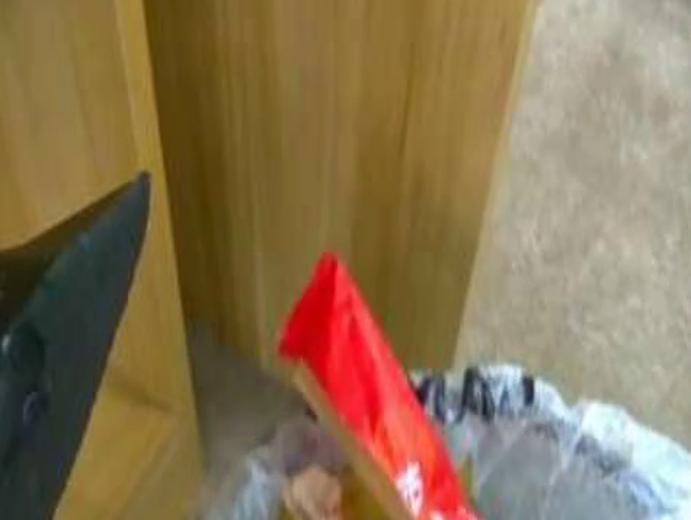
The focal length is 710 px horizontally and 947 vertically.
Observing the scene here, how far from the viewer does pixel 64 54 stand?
38.9 cm

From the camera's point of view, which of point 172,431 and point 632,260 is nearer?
point 172,431

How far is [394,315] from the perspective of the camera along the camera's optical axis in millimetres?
535

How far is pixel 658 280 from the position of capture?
0.705 metres

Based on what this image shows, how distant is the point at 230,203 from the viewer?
0.563 metres

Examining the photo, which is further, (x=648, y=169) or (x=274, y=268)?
(x=648, y=169)

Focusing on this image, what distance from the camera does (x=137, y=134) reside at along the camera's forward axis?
394 mm

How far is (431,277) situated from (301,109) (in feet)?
0.407

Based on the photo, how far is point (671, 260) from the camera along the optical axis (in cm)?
71.9

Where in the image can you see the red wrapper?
[402, 452]

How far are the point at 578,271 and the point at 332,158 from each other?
337mm

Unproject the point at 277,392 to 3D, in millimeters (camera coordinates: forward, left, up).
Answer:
(634, 60, -88)

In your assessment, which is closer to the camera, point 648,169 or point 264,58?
point 264,58

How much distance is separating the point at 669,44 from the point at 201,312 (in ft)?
2.125

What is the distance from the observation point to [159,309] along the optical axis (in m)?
0.467

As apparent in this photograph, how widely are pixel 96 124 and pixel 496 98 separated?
0.745ft

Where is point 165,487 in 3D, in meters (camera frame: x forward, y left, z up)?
(0.513, 0.128, -0.121)

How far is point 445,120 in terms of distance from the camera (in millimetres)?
415
